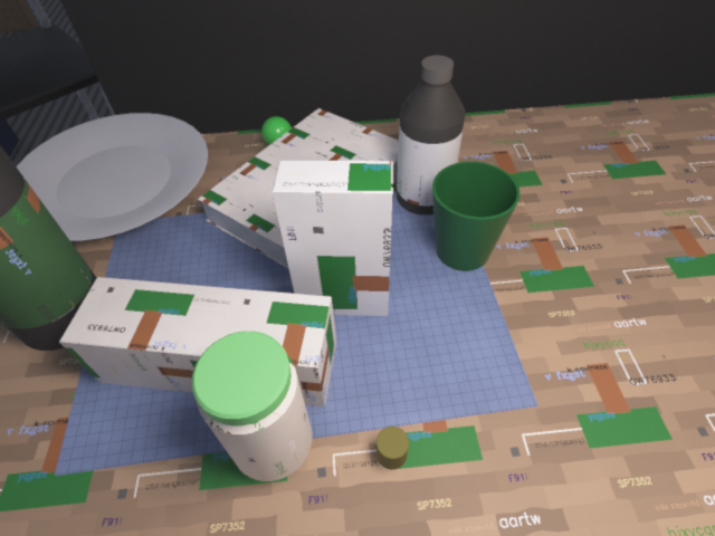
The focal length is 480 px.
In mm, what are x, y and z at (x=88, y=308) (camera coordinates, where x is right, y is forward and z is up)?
(-224, 401, -34)

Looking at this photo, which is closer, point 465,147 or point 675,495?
point 675,495

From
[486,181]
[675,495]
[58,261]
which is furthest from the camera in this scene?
[486,181]

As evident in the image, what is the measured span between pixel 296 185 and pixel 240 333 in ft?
0.38

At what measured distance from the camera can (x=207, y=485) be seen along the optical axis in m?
0.38

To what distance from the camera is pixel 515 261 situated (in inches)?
20.31

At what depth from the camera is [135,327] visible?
15.27 inches

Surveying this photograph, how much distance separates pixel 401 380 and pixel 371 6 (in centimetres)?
66.1

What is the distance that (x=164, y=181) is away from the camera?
0.61m

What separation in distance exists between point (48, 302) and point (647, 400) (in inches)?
20.76

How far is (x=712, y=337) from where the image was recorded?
1.480ft

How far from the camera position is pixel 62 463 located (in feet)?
1.29

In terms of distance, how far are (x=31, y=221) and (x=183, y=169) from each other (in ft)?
0.82

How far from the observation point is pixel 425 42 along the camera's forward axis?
866mm

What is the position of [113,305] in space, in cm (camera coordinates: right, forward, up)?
(-20.5, 40.3, -3.1)

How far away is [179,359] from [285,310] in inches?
3.57

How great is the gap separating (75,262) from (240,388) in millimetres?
248

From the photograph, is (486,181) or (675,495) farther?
(486,181)

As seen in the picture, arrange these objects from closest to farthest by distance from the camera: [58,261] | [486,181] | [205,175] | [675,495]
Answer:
[675,495] < [58,261] < [486,181] < [205,175]

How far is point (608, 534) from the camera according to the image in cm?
35.1

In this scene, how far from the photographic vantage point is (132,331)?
0.39 meters

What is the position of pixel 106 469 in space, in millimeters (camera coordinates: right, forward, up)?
(-204, 391, -164)
